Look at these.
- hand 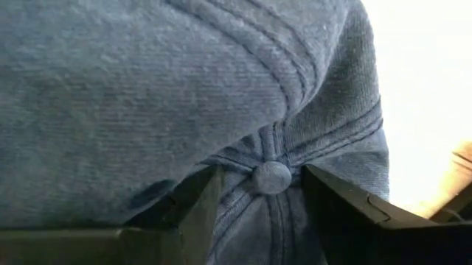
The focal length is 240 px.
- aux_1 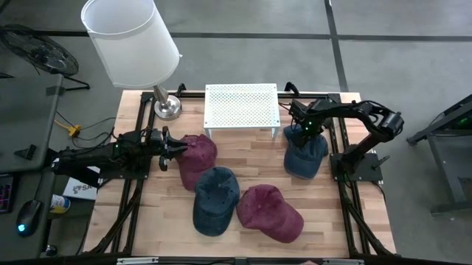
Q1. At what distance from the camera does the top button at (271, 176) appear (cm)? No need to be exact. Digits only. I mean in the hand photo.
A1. 10

